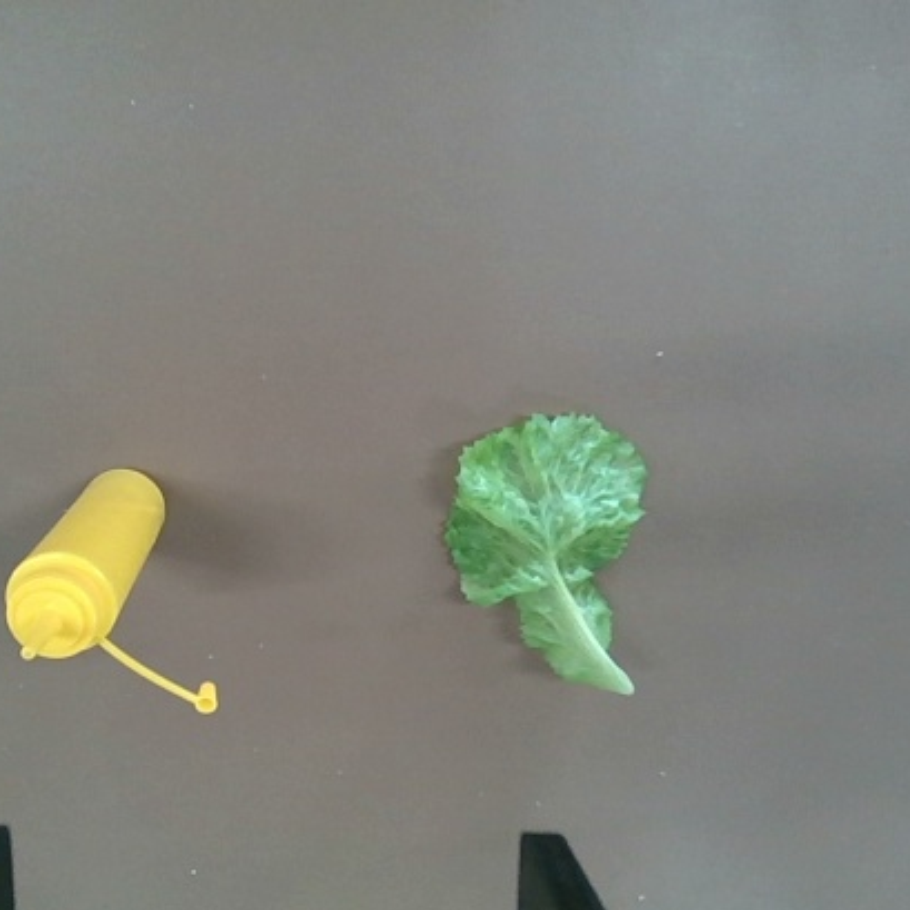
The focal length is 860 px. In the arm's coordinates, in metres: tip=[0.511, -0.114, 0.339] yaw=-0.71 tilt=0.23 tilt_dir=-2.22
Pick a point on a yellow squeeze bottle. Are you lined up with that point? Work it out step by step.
Yellow squeeze bottle: pixel (70, 588)
Spot straight below the gripper: (295, 439)
Offset right in the picture ~ -0.093 m
Offset up in the picture ~ -0.027 m
Picture right, in the arm's axes = (cos(yaw), sin(yaw)) = (cos(-0.71), sin(-0.71)) = (0.758, -0.652)
Picture up, in the arm's axes = (-sin(yaw), cos(yaw)) = (0.652, 0.758)
Move = offset right * picture right + offset up * picture up = -0.093 * (0.758, -0.652) + (-0.027) * (0.652, 0.758) = (-0.088, 0.040) m
Goal = tip + move = (0.511, -0.114) + (-0.088, 0.040) = (0.423, -0.074) m
Length of the move = sqrt((-0.088)**2 + 0.040**2) = 0.097 m
Lined up (within 0.02 m)? 0.097 >= 0.02, so no
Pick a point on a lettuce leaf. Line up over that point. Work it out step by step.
Lettuce leaf: pixel (543, 512)
Spot straight below the gripper: (295, 439)
Offset right in the picture ~ 0.139 m
Offset up in the picture ~ -0.039 m
Picture right, in the arm's axes = (cos(yaw), sin(yaw)) = (cos(-0.71), sin(-0.71)) = (0.758, -0.652)
Picture up, in the arm's axes = (-sin(yaw), cos(yaw)) = (0.652, 0.758)
Move = offset right * picture right + offset up * picture up = 0.139 * (0.758, -0.652) + (-0.039) * (0.652, 0.758) = (0.080, -0.120) m
Goal = tip + move = (0.511, -0.114) + (0.080, -0.120) = (0.591, -0.234) m
Length of the move = sqrt(0.080**2 + (-0.120)**2) = 0.144 m
Lined up before moving (within 0.02 m)? 0.144 >= 0.02, so no
